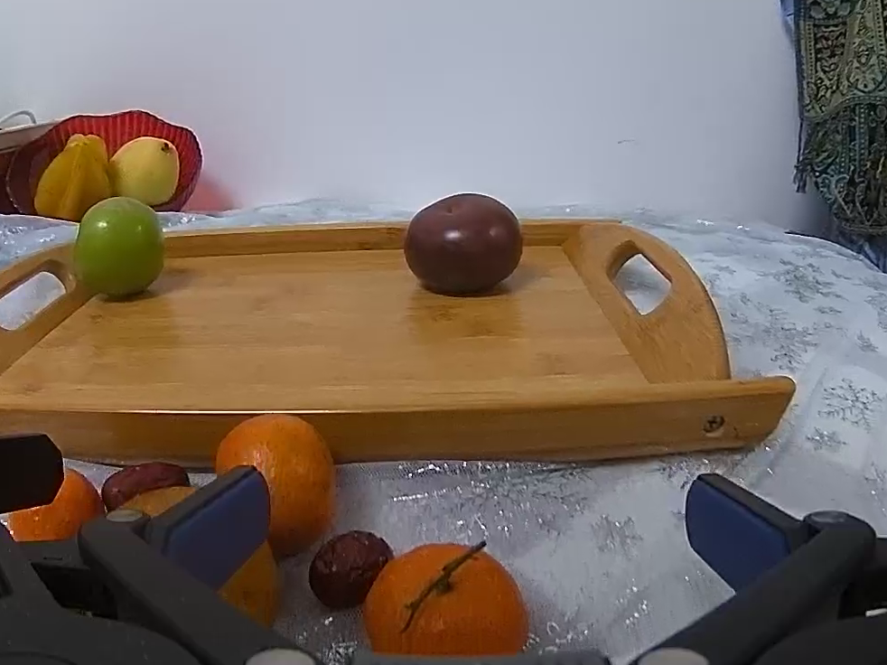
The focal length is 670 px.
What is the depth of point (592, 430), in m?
0.218
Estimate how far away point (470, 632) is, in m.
0.141
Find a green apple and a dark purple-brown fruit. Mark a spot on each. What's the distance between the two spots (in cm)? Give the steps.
Green apple: at (118, 248), depth: about 33.7 cm
Dark purple-brown fruit: at (461, 242), depth: about 34.5 cm
Gap across the image: about 19.3 cm
Depth gap = 34.5 - 33.7 = 0.8 cm
Total distance = sqrt(gap across the image^2 + depth gap^2) = sqrt(19.3^2 + 0.8^2) = 19.3 cm
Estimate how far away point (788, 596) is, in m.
0.068
